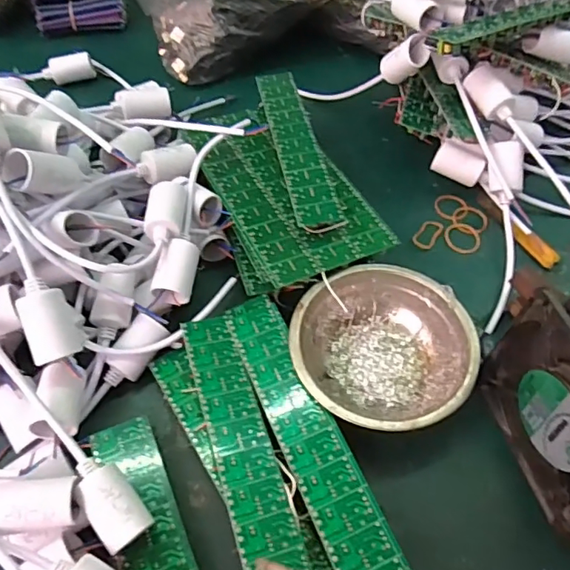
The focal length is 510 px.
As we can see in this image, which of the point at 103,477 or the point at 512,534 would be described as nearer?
the point at 103,477

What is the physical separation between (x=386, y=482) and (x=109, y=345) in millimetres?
215

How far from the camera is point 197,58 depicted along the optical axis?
56.8 cm

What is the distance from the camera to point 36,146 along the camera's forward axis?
37.4 centimetres

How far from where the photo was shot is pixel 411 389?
37.6 centimetres

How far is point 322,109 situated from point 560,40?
9.36 inches

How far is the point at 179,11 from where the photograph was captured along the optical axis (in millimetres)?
564

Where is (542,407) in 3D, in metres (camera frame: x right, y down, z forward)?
(0.157, 0.075, 0.312)

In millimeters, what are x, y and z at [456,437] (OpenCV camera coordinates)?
(122, 108, 363)

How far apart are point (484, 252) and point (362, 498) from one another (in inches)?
10.01

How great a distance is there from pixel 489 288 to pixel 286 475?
0.241 metres

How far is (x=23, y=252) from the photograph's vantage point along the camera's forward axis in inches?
12.95

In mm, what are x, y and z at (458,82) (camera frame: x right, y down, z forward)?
(162, -189, 477)

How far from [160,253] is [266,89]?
21.8 centimetres

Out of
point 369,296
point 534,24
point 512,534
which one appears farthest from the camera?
point 534,24

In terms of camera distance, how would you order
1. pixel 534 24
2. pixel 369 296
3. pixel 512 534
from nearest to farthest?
pixel 512 534, pixel 369 296, pixel 534 24

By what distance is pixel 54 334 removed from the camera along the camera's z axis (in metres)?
0.320

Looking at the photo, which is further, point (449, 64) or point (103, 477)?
point (449, 64)

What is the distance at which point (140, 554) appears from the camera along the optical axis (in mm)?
299

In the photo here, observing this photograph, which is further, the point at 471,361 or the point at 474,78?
the point at 474,78

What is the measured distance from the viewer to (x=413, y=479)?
350 mm

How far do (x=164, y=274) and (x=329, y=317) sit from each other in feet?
0.426

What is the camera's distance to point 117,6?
638mm
